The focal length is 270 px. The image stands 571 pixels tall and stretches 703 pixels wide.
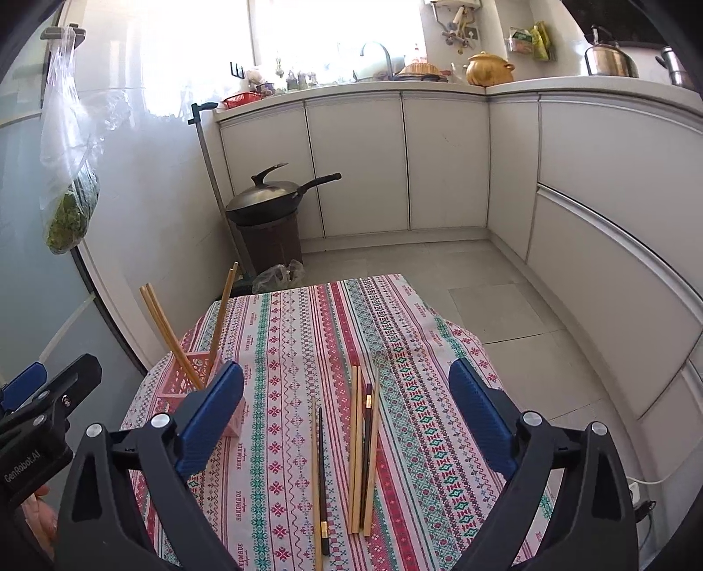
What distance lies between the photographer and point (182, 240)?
0.77 metres

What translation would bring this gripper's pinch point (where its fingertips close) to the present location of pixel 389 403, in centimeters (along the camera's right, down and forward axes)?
(5.5, 11.4, 20.5)

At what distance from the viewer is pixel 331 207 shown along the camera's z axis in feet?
3.89

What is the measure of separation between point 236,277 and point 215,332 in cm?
95.6

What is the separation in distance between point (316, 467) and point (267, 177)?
1137mm

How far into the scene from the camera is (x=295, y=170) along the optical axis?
3.561 feet

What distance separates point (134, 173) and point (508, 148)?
1.29 metres

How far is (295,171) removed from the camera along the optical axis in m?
1.09

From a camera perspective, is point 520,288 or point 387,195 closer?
point 520,288

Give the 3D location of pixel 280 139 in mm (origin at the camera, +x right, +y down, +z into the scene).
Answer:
(-286, -645, 1008)

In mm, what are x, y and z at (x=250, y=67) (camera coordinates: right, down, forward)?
(-598, -1379, 1170)

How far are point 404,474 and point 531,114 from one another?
3.433ft

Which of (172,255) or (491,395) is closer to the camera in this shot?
(491,395)

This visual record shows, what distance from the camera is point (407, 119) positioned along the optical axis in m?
0.95

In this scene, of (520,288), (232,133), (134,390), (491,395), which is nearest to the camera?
(491,395)

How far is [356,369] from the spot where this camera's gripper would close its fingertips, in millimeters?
266

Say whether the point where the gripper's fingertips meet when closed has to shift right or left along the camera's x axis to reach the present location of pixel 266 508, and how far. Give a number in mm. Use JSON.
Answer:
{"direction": "left", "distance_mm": 92}

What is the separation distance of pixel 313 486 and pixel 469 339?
1.061 feet

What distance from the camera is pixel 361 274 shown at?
3.731ft

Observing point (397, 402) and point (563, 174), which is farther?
point (563, 174)

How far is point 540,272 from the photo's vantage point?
802 mm

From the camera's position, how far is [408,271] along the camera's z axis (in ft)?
3.66

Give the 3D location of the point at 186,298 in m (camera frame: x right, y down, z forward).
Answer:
(-0.527, 0.027, 0.777)

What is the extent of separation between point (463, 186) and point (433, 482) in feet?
3.92

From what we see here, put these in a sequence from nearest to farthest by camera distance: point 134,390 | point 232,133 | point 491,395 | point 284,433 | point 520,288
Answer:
point 491,395 < point 284,433 < point 134,390 < point 520,288 < point 232,133

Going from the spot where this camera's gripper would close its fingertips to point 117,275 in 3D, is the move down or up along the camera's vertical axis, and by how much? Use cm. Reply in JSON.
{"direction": "up", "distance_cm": 6.7}

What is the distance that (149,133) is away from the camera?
21.17 inches
